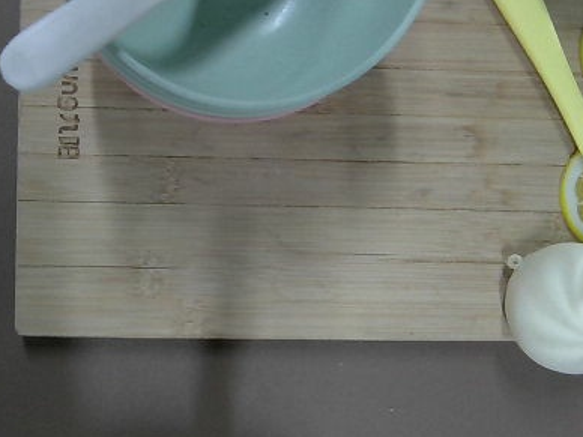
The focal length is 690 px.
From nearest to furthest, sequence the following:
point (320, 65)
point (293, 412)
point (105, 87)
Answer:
point (320, 65) < point (105, 87) < point (293, 412)

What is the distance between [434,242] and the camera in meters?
0.343

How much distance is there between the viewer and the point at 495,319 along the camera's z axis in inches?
13.67

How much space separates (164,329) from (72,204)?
7.3 centimetres

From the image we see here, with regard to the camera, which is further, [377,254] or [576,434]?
[576,434]

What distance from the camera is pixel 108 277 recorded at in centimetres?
32.3

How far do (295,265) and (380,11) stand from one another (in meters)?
0.131

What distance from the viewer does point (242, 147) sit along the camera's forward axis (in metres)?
0.330

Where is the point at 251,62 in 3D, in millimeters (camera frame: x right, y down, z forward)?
(-16, -61, 270)

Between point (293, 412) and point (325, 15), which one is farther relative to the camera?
point (293, 412)

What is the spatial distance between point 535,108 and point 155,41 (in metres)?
0.194

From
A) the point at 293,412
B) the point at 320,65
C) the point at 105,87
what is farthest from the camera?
the point at 293,412

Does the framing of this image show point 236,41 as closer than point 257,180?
Yes

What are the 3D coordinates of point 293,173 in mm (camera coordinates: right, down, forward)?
(1, -22, 334)

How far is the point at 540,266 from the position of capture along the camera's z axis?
32.8 centimetres

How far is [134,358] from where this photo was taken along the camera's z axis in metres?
0.339

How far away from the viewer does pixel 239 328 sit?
0.331 m

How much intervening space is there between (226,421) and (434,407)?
105mm

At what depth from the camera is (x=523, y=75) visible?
0.348m

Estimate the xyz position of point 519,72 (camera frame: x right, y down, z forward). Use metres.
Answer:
(0.109, -0.071, 0.348)

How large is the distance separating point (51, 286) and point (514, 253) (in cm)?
22.2

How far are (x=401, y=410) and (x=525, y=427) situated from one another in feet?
0.208

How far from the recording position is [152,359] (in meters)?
0.340
